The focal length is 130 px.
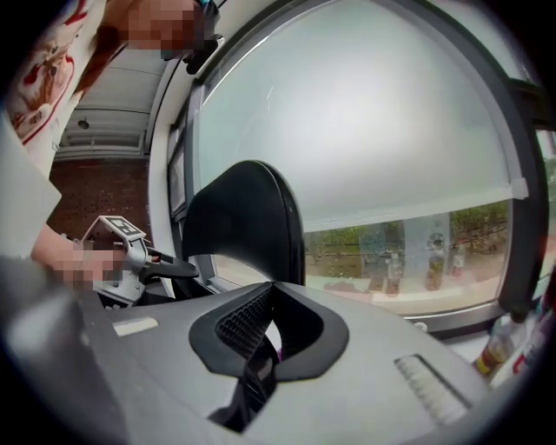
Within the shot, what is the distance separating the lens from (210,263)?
38.39 inches

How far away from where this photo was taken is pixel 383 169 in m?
0.29

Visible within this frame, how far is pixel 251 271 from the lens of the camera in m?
0.73

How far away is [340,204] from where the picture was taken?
0.38m

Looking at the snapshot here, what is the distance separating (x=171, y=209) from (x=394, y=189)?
2071 millimetres

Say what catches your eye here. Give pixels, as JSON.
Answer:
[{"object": "backrest", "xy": [248, 226]}]

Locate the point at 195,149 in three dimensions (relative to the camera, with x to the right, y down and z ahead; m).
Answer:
(-0.703, -0.594, 0.953)

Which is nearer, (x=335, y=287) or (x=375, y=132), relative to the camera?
(x=375, y=132)

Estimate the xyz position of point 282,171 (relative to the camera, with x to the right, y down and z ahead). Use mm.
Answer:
(26, -183, 494)

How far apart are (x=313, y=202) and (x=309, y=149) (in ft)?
0.62

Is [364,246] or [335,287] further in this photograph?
[335,287]

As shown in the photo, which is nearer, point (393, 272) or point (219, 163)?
point (393, 272)

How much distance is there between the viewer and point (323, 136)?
37.9 cm

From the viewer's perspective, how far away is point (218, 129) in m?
0.75

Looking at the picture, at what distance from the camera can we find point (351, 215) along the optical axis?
1.196 ft

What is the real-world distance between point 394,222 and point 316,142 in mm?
351

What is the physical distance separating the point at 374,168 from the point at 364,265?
12.09 inches

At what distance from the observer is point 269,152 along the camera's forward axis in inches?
20.49
